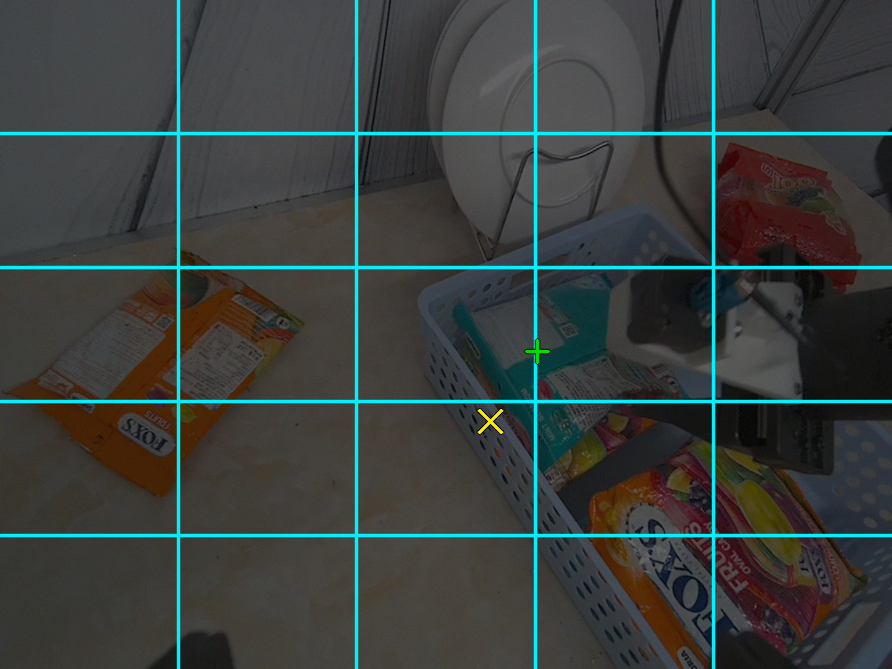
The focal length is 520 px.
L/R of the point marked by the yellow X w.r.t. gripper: right
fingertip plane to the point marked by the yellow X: 23.3 cm
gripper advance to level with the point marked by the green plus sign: 28.0 cm
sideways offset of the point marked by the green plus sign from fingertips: 6.2 cm to the right
